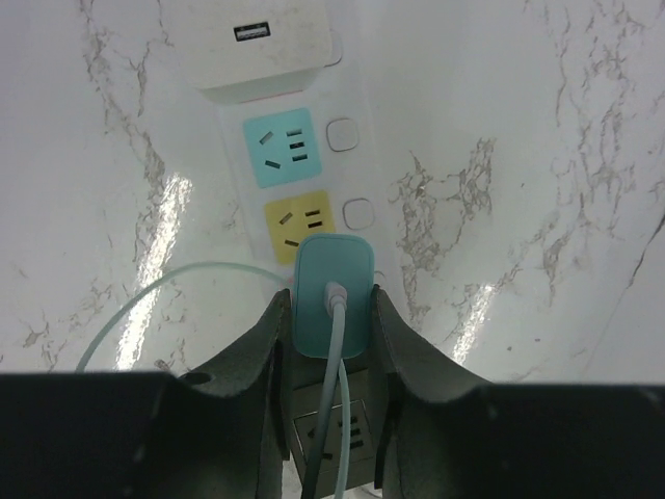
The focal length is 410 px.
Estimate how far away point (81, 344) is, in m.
0.236
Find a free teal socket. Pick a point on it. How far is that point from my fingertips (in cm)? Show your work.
Where the fingertips would meet: at (334, 301), depth ≈ 14.9 cm
Free teal socket: at (281, 139), depth ≈ 20.5 cm
Forward = object depth - fingertip depth = 20.5 - 14.9 = 5.6 cm
Right of the fingertips ≈ -2.7 cm
Down from the fingertips ≈ -7.4 cm
Distance = sqrt(forward^2 + right^2 + down^2) = sqrt(5.6^2 + (-2.7)^2 + (-7.4)^2) = 9.7 cm
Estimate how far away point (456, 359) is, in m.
0.286
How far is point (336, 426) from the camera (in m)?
0.200
